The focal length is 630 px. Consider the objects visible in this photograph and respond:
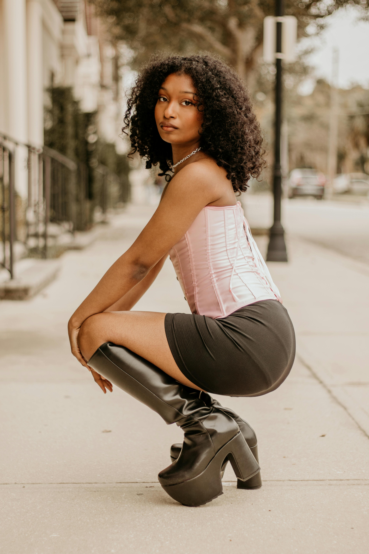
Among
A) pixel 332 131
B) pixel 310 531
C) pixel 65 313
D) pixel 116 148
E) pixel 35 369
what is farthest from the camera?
pixel 332 131

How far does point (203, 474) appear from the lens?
221 cm

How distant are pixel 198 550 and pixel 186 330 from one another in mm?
705

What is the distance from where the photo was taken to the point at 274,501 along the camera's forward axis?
2.32 metres

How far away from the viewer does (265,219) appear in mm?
19297

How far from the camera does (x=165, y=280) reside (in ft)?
23.8

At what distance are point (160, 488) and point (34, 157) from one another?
666cm

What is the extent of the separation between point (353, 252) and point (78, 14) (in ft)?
30.8

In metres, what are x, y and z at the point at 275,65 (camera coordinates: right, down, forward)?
(1.56, -3.64, 10.76)

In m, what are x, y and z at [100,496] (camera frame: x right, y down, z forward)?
(-0.31, 0.82, 2.35)

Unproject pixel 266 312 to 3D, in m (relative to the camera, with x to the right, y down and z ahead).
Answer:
(0.29, 0.13, 2.21)

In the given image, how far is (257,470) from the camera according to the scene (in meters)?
2.37

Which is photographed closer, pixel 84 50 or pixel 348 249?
pixel 348 249

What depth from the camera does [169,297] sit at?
6180 millimetres

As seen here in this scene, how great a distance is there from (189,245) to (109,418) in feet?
4.23

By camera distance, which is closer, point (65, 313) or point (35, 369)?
point (35, 369)

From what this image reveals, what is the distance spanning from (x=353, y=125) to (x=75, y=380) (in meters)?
49.3

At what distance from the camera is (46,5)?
1245 centimetres

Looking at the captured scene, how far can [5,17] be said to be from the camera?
924cm

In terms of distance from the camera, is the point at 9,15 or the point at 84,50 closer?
the point at 9,15

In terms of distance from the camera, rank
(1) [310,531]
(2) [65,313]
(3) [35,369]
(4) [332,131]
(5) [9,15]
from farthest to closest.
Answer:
1. (4) [332,131]
2. (5) [9,15]
3. (2) [65,313]
4. (3) [35,369]
5. (1) [310,531]

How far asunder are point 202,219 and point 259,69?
20794 millimetres

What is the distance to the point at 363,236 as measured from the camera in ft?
46.0
